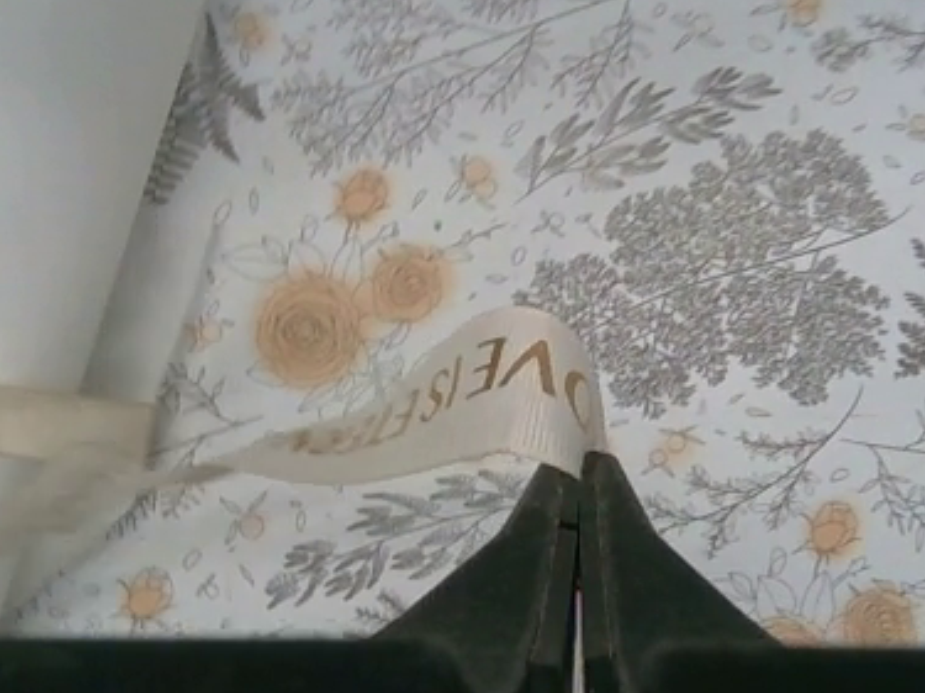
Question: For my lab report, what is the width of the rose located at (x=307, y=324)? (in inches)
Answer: 1.6 inches.

